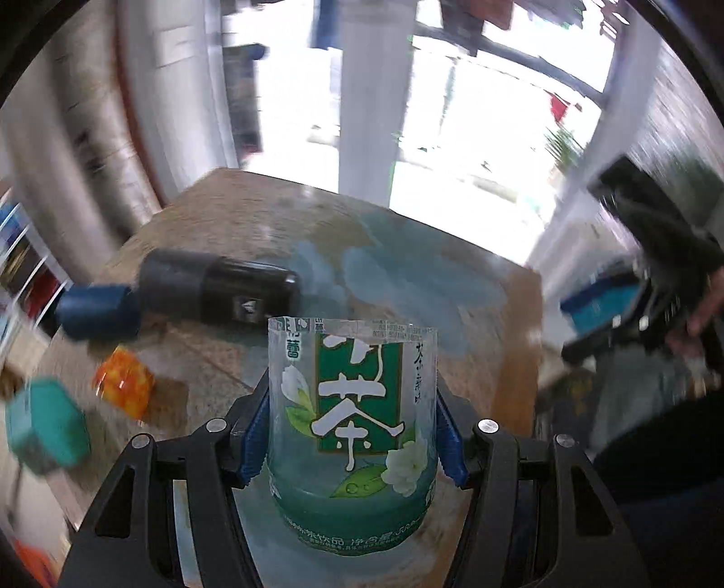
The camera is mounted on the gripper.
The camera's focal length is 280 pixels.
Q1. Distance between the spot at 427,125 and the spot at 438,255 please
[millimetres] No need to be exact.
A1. 1984 millimeters.

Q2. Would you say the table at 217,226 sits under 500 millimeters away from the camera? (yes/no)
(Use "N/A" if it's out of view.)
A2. Yes.

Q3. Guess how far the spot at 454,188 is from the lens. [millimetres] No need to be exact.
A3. 1922 millimeters.

